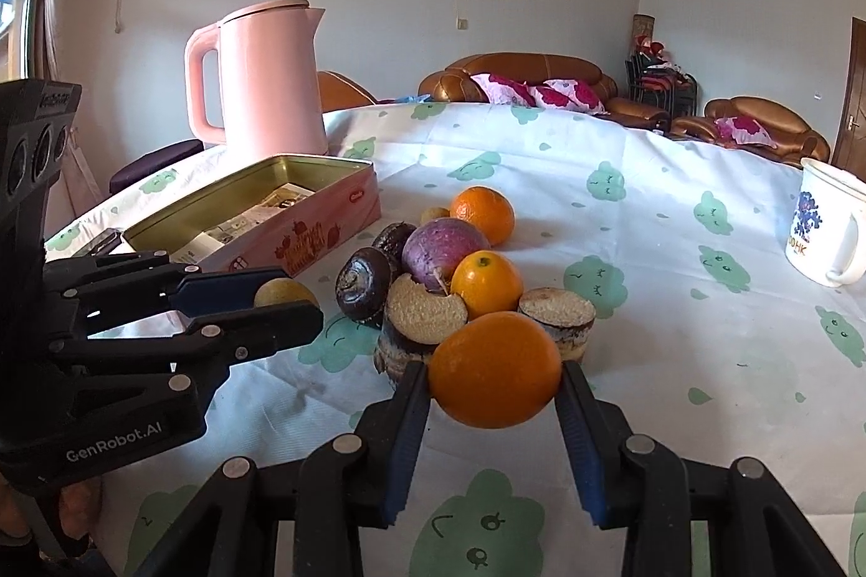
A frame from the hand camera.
Question: Would the orange near [497, 370] take up more of the picture if it were relocated to the pink kettle near [268, 88]'s position? Format: JSON
Answer: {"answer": "no"}

Question: Is the orange near [497, 370]'s pixel column index in the image lower than the pink kettle near [268, 88]'s? Format: JSON
Answer: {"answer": "no"}

Question: To tow the orange near [497, 370] over to the pink kettle near [268, 88], which way should the robot drag it, left or right? Format: JSON
Answer: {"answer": "left"}

Question: Treated as a south-up map, would the pink kettle near [268, 88] lie to the north of the orange near [497, 370]? Format: JSON
Answer: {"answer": "no"}

